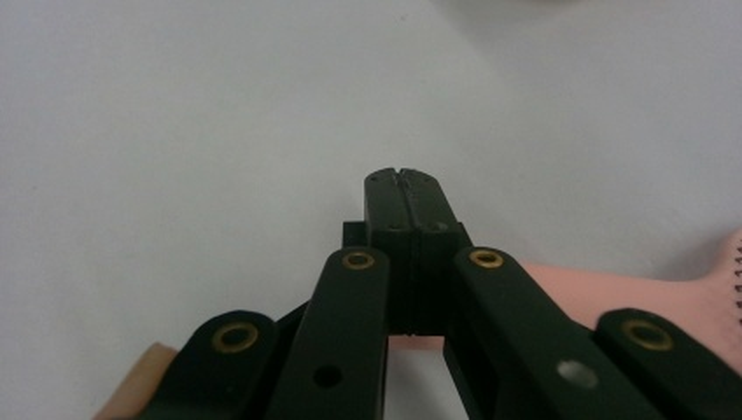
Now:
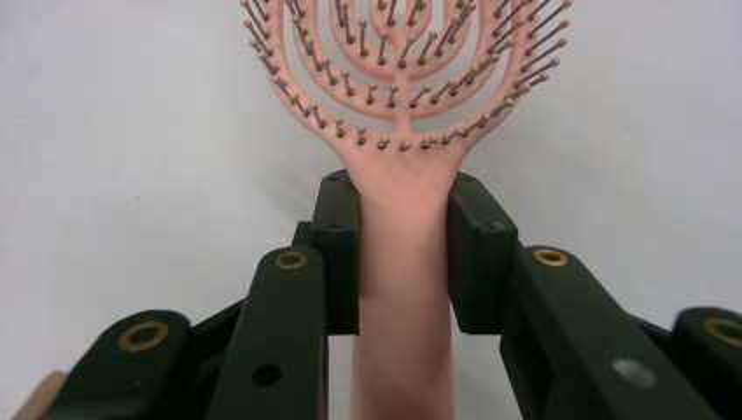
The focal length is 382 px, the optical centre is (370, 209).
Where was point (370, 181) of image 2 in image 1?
moved
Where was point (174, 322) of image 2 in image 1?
on the gripper
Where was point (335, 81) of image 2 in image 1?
moved
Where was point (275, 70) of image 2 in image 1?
moved
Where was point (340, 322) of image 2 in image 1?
on the gripper
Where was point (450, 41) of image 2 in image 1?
out of view
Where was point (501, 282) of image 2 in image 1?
on the gripper
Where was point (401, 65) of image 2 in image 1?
out of view
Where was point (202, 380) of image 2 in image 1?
on the gripper
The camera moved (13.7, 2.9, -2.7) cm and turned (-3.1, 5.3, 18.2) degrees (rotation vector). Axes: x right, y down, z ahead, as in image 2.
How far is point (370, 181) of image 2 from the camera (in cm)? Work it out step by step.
Same point in image 1: it moved, so can't triangulate
Estimated depth ≈ 9.0 cm
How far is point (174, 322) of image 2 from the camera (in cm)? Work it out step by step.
Same point in image 1: it moves with the camera, so can't triangulate
Estimated depth ≈ 6.2 cm
